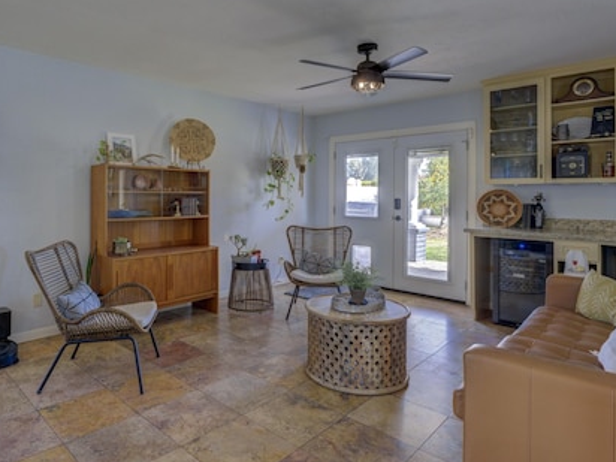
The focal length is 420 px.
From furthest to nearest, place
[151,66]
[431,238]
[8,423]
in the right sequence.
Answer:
[431,238] > [151,66] > [8,423]

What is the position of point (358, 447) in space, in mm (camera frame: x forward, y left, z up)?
(2261, -231, -1087)

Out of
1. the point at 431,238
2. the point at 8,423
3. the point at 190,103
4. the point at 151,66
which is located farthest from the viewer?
the point at 431,238

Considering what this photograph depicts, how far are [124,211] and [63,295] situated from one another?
1.25m

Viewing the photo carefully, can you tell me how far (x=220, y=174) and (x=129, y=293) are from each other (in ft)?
6.25

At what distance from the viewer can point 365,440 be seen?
2335 mm

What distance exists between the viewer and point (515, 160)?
4.57 m

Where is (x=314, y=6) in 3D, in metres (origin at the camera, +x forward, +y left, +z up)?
(2.63, -0.03, 1.42)

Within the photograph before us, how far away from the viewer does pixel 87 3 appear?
242 cm

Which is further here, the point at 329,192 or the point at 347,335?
the point at 329,192

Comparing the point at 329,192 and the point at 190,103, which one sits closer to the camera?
the point at 190,103

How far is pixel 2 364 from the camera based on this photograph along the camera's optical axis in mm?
2826

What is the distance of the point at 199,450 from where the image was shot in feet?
6.96

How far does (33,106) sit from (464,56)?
371 centimetres

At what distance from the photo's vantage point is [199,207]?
4587mm

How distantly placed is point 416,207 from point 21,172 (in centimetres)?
434

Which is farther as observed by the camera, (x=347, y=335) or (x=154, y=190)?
(x=154, y=190)

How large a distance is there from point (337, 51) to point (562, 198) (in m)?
2.79

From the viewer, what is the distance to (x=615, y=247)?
13.0ft

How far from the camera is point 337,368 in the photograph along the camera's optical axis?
2869 millimetres

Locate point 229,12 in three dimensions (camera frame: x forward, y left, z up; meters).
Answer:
(2.65, 0.52, 1.43)

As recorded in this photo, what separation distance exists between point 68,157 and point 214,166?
1697 millimetres

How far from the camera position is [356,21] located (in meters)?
2.89
